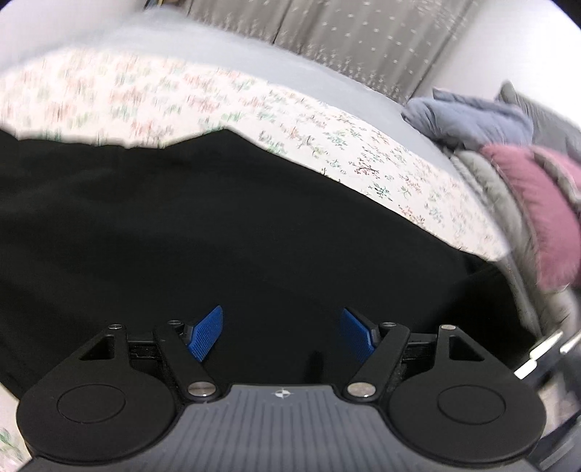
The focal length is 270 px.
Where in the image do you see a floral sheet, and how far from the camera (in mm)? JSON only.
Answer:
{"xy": [327, 134], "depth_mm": 397}

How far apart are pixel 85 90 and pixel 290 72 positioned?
0.548 meters

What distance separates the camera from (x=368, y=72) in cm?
178.9

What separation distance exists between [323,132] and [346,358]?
34.5cm

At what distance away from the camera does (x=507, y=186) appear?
57.0 centimetres

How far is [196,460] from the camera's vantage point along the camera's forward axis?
3.7 cm

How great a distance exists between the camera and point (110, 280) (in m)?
0.134

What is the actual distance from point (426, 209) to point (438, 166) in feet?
1.232

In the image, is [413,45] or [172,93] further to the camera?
[413,45]

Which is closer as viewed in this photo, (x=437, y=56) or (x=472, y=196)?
(x=472, y=196)

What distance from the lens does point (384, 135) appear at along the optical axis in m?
0.559

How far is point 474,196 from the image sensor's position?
25.45 inches

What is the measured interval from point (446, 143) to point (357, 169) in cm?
75.9

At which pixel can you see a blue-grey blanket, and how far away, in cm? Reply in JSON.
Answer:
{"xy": [472, 120], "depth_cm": 76.4}

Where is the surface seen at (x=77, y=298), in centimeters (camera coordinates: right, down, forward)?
(-11.6, 2.8, 11.9)

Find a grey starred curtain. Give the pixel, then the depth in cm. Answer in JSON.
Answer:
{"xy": [363, 40], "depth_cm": 159.4}

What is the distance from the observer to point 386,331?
0.096 metres

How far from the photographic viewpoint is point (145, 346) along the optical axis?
8.6 cm

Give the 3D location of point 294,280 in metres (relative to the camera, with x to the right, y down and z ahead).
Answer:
(0.007, 0.022, 0.188)

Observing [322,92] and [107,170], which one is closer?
[107,170]
